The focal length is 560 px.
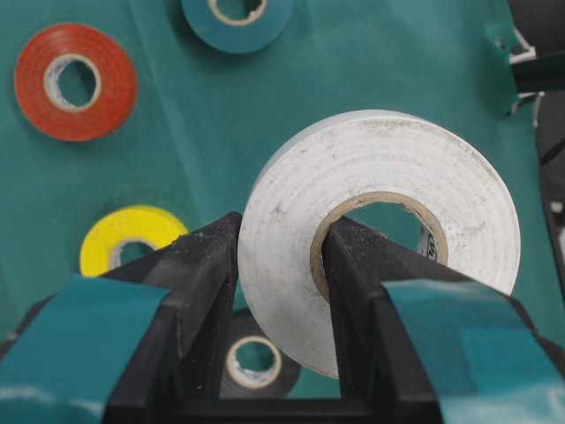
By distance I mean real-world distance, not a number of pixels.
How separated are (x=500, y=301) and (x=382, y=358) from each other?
0.025m

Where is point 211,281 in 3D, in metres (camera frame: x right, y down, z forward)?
(-0.013, 0.015, 0.115)

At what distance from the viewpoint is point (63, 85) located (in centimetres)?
38.4

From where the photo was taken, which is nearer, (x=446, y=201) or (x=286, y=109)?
(x=446, y=201)

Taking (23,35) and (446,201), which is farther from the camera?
(23,35)

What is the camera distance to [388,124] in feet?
0.440

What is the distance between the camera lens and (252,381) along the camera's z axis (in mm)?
400

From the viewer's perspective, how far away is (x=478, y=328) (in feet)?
0.286

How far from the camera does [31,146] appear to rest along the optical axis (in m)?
0.390

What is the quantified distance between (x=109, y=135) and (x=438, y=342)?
343 millimetres

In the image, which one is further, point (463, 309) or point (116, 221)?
point (116, 221)

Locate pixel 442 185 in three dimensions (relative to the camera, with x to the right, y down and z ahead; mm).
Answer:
(41, -5, 138)

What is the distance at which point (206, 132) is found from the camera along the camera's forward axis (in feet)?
1.279

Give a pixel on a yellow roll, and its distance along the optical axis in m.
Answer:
[116, 238], 0.381 m

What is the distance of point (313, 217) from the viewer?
14.4 centimetres

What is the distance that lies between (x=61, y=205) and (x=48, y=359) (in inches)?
13.48

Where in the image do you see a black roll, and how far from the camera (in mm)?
(285, 382), 404 mm

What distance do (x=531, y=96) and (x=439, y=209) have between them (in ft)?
0.938

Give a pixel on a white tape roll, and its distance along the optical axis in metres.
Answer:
(370, 155), 0.137 metres

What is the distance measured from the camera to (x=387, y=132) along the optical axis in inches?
5.31
